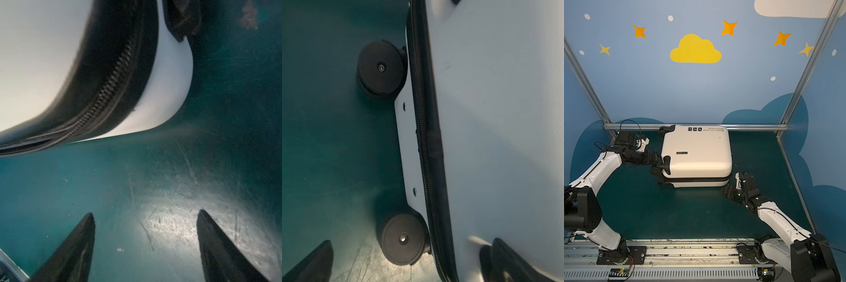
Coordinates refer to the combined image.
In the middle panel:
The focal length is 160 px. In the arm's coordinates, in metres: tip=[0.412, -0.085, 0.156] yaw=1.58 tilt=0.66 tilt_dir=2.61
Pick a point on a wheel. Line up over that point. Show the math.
Wheel: pixel (403, 237)
Where the gripper would land: (373, 193)
Error right in the image ≈ 0.031 m
Error up in the image ≈ -0.045 m
Image right, in the arm's axes = (cos(yaw), sin(yaw)) = (cos(1.58), sin(1.58)) = (-0.009, 1.000)
Image up, in the arm's axes = (-sin(yaw), cos(yaw)) = (-1.000, -0.009)
Move = error right × image right + error up × image up = 0.031 × (-0.009, 1.000) + (-0.045) × (-1.000, -0.009) = (0.045, 0.031) m
New position = tip + move = (0.412, -0.085) + (0.045, 0.031) = (0.457, -0.054) m
Length of the move = √(0.045² + 0.031²) = 0.055 m
Lined up already (within 0.02 m)? 0.055 ≥ 0.02, so no
